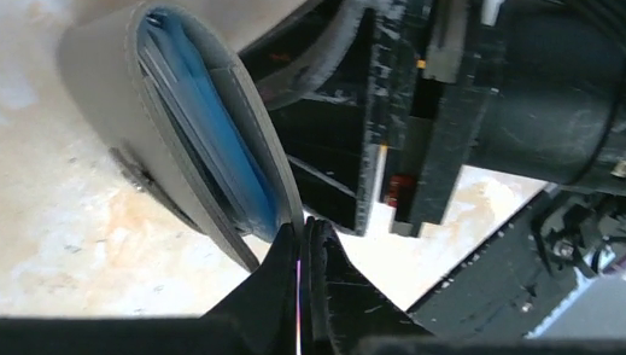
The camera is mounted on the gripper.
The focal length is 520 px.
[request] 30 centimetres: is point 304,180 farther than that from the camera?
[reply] no
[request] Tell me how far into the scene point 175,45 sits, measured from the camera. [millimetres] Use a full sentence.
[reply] The estimated depth of point 175,45 from the camera is 135 millimetres.
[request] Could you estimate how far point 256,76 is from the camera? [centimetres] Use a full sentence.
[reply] Looking through the camera, point 256,76 is about 19.5 centimetres away.
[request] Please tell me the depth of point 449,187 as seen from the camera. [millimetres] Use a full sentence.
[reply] The range from the camera to point 449,187 is 150 millimetres.
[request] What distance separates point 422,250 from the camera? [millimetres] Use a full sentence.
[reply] Point 422,250 is at a depth of 338 millimetres.
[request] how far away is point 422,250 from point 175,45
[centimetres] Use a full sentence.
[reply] The distance from point 175,45 to point 422,250 is 24.3 centimetres.
